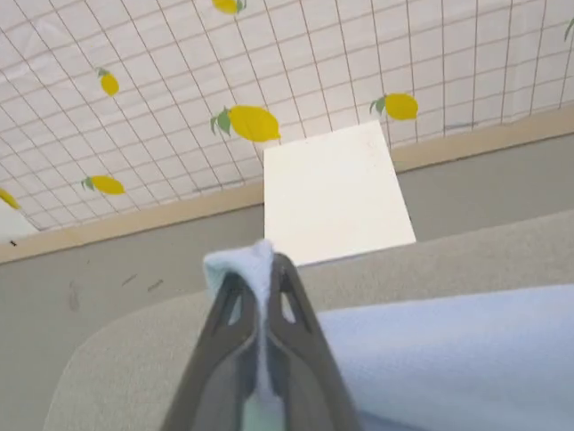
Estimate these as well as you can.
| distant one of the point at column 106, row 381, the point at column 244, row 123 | The point at column 244, row 123. |
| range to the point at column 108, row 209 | 36.7 inches. |
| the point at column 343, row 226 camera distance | 26.2 inches. |
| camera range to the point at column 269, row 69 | 28.6 inches. |
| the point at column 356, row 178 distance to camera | 28.7 inches. |
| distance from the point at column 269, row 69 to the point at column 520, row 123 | 18.8 inches. |
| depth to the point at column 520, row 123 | 33.2 inches. |
